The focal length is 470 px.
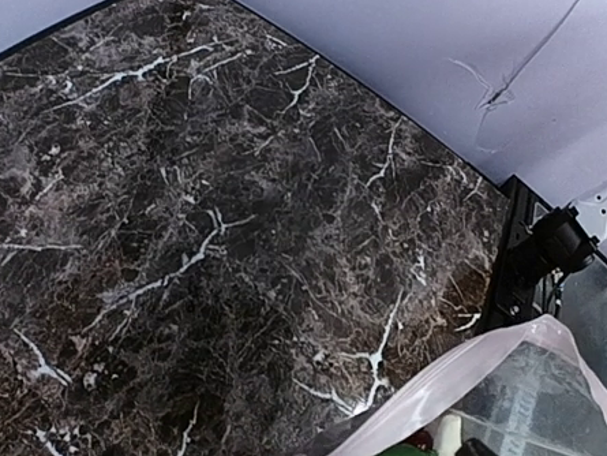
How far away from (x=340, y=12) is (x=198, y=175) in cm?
43.8

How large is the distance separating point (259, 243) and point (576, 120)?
1.875ft

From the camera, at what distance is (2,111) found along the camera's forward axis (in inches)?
18.05

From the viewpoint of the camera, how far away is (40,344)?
35.9cm

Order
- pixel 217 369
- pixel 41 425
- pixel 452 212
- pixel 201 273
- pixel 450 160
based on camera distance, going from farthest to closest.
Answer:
pixel 450 160 > pixel 452 212 > pixel 201 273 > pixel 217 369 > pixel 41 425

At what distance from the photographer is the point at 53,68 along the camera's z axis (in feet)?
1.71

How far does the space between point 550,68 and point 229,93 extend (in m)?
0.51

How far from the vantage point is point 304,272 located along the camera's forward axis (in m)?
0.51

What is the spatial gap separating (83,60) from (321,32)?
43.5 cm

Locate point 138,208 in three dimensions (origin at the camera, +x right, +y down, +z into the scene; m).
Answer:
(-0.173, -0.021, 0.471)

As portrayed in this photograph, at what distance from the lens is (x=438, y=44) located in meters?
0.72

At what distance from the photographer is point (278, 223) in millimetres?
536

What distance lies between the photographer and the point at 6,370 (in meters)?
0.33

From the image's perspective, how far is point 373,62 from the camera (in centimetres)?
79.9

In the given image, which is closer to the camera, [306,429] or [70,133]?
[306,429]

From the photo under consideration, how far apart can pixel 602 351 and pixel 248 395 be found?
602mm

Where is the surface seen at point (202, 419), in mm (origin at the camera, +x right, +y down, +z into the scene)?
(-89, 171, 386)

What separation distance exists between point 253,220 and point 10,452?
34.6 centimetres

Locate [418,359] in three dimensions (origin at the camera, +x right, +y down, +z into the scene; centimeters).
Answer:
(13.1, 15.0, 51.0)

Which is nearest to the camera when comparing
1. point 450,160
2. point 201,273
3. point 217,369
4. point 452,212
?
point 217,369

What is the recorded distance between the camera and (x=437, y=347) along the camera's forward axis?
531 millimetres

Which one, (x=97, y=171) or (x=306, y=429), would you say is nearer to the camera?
(x=306, y=429)

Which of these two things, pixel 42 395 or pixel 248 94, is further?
pixel 248 94
